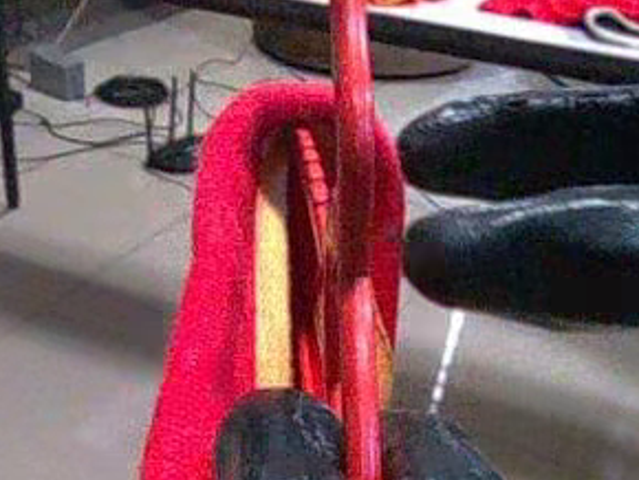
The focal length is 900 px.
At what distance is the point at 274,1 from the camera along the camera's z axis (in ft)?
2.856

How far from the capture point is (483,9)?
0.837 m

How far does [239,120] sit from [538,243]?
0.193 ft

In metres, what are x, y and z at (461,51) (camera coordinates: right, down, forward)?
(0.124, -0.164, 0.819)

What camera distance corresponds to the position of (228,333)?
14.0cm

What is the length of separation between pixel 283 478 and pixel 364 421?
0.050ft

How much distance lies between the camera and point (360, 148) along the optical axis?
0.351ft

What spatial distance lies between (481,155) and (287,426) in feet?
0.454

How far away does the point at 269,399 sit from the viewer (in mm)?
87

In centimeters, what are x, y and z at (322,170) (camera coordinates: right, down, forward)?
(0.0, -1.2, 16.8)

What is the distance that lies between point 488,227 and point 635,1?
714mm

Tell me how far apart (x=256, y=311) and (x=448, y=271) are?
1.54 inches

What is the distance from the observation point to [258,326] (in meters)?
0.146

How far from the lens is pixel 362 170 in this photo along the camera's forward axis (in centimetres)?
10.8

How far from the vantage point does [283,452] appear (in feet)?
0.250

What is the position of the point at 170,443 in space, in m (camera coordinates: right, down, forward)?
(-0.021, 0.028, 0.120)

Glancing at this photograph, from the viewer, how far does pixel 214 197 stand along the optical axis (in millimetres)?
159
